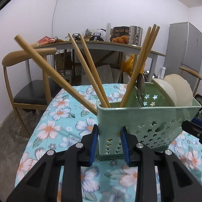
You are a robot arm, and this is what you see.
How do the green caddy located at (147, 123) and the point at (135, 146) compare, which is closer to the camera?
point at (135, 146)

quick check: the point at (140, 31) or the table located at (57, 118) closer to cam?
table located at (57, 118)

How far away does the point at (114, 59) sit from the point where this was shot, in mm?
1481

